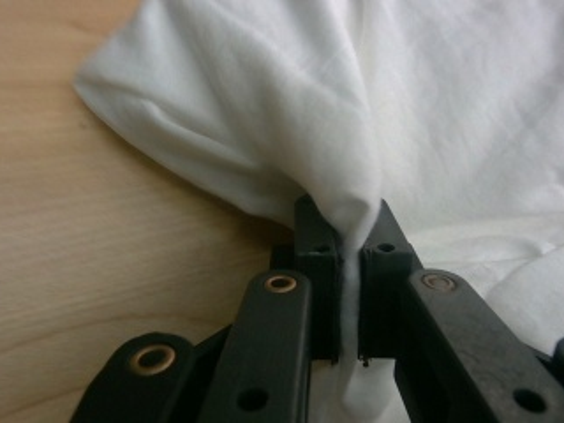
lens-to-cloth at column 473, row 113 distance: 17 centimetres
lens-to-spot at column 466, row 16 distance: 18 centimetres
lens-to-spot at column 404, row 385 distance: 8 centimetres
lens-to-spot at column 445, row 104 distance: 17 centimetres
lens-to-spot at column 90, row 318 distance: 10 centimetres
